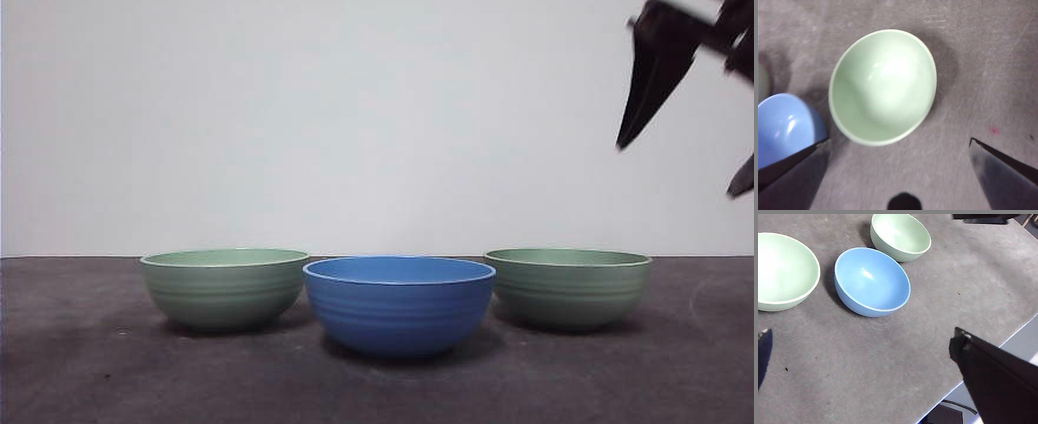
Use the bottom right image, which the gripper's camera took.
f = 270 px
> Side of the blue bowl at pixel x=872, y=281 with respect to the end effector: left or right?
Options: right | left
right
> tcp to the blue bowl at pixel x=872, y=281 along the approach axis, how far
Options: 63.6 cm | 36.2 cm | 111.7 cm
36.2 cm
